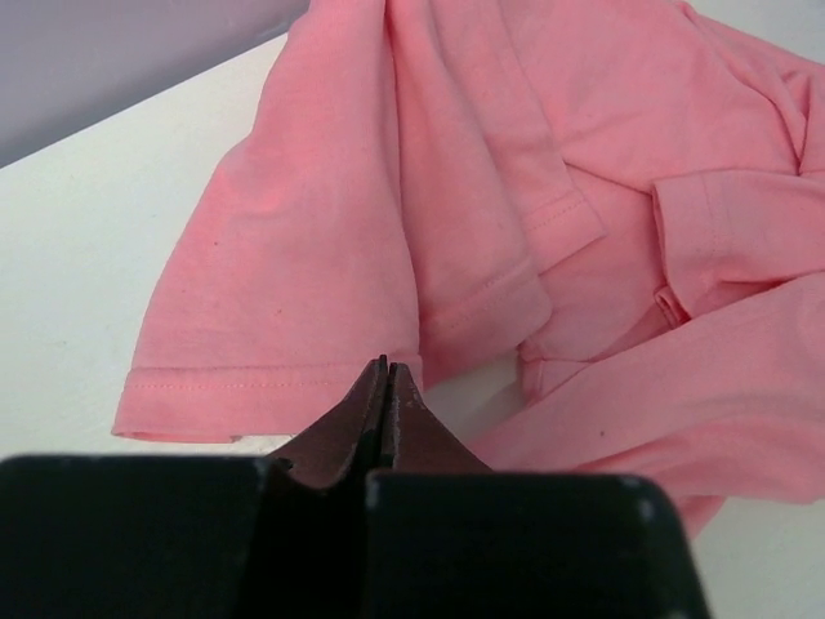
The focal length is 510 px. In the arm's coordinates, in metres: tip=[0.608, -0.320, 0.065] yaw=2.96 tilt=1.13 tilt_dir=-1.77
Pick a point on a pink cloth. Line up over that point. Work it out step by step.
Pink cloth: pixel (576, 183)
Going straight down, the gripper lands at: (391, 383)
Offset right in the picture ≈ 0.071 m
Offset up in the picture ≈ 0.079 m
Picture right, in the arm's axes = (cos(yaw), sin(yaw)) = (cos(2.96), sin(2.96)) = (-0.984, 0.181)
Picture up, in the arm's axes = (-sin(yaw), cos(yaw)) = (-0.181, -0.984)
Move = offset right * picture right + offset up * picture up = 0.071 * (-0.984, 0.181) + 0.079 * (-0.181, -0.984) = (-0.084, -0.065) m
Goal = tip + move = (0.608, -0.320) + (-0.084, -0.065) = (0.524, -0.385) m
Distance to move = sqrt((-0.084)^2 + (-0.065)^2) = 0.106 m
Lined up to begin with (within 0.02 m)? 0.106 >= 0.02, so no
